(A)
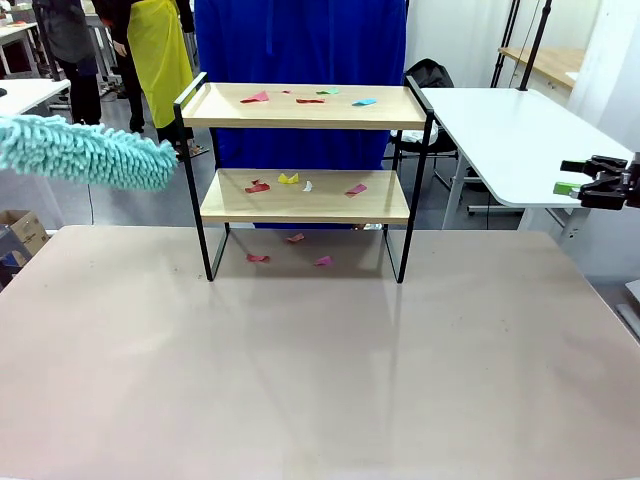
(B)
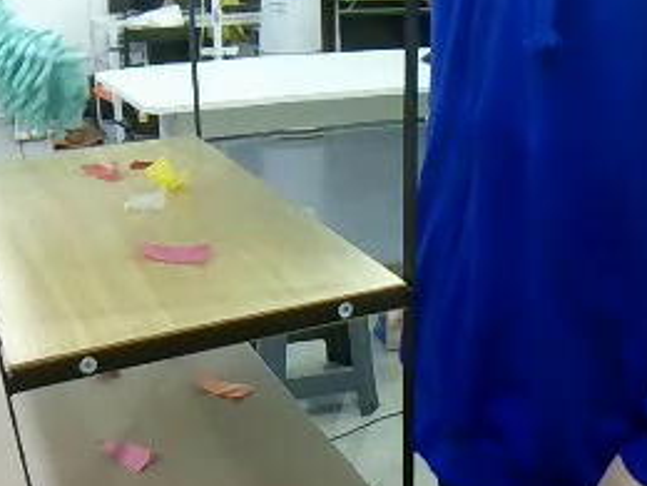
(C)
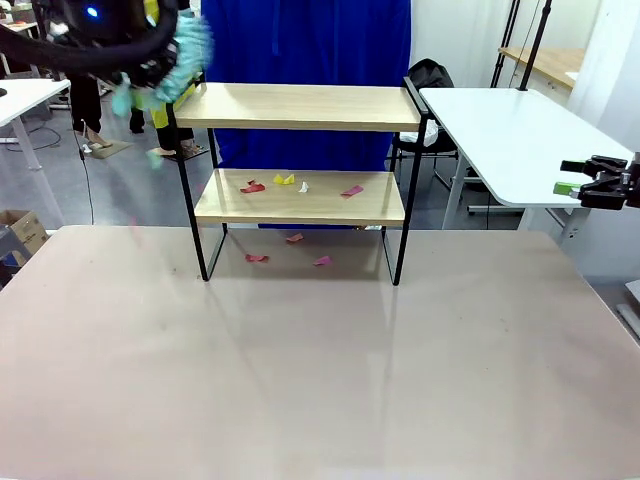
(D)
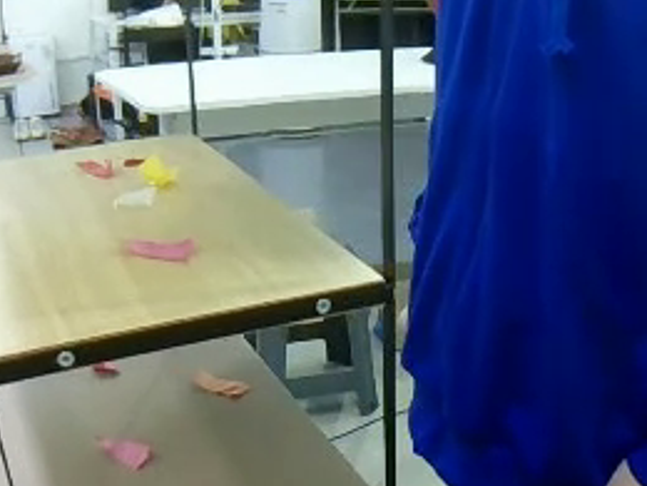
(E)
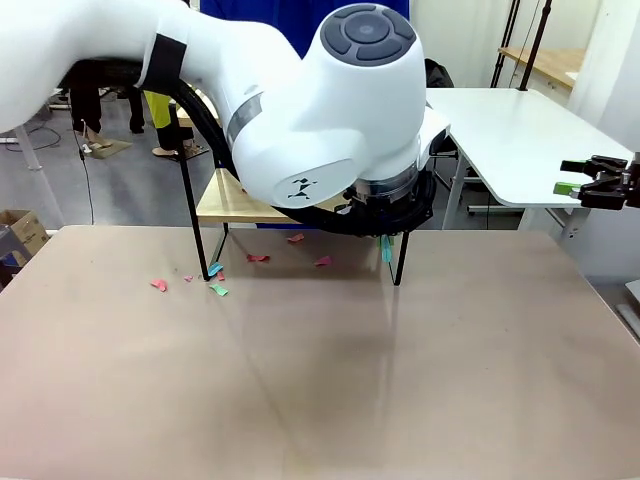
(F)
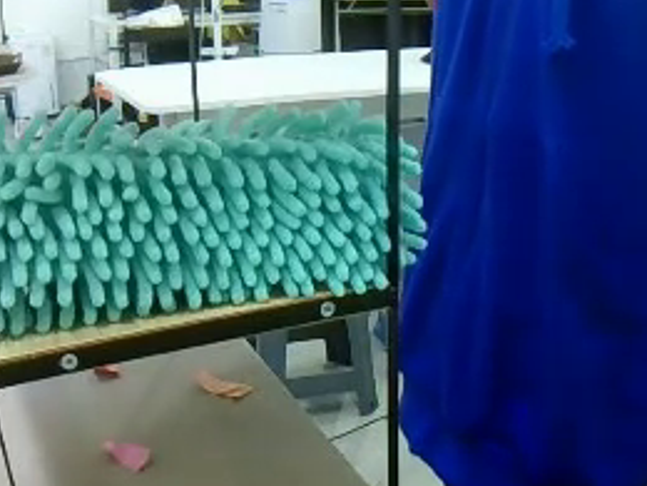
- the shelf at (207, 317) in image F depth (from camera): 0.423 m
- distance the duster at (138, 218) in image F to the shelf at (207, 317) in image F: 0.058 m
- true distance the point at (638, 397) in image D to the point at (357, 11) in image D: 6.445 m
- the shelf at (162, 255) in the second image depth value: 0.510 m
